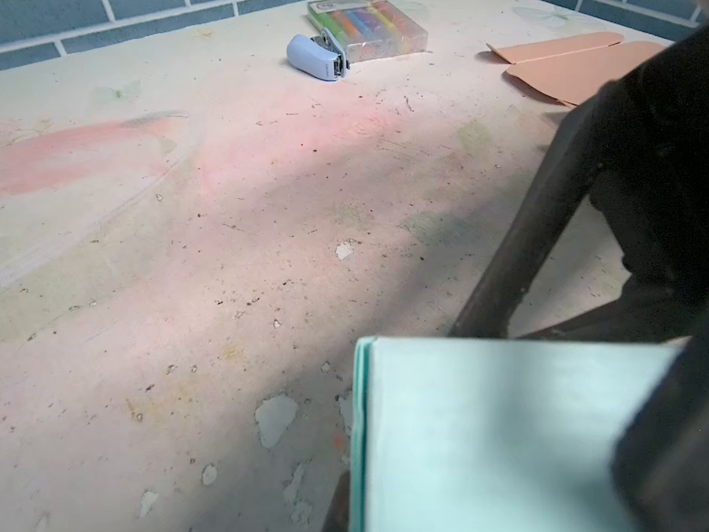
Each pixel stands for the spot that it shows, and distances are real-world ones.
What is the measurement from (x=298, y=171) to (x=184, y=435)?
7.29 inches

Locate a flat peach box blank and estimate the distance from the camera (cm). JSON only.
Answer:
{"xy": [579, 65], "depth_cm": 40.5}

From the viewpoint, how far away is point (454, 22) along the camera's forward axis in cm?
49.7

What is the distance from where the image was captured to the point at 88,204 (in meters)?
0.26

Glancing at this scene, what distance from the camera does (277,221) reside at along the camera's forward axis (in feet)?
0.81

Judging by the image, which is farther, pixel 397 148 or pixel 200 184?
pixel 397 148

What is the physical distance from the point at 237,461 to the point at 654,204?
6.65 inches

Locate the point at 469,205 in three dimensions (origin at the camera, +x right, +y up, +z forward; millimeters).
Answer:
(82, 39, 258)

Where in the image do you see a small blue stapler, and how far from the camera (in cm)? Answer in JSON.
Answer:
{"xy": [317, 57], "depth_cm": 36.8}

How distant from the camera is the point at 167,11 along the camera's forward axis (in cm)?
48.2

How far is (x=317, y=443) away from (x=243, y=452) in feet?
0.10

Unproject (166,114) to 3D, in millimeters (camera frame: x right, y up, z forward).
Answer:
(-167, 125, 337)

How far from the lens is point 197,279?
217 mm

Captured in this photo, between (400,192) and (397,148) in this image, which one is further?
(397,148)

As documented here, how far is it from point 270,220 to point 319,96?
16.7 centimetres

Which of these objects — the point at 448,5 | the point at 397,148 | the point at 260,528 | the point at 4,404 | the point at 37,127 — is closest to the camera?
the point at 260,528

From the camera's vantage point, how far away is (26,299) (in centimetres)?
21.0

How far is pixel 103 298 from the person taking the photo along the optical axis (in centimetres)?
20.9

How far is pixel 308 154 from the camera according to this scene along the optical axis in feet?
0.98
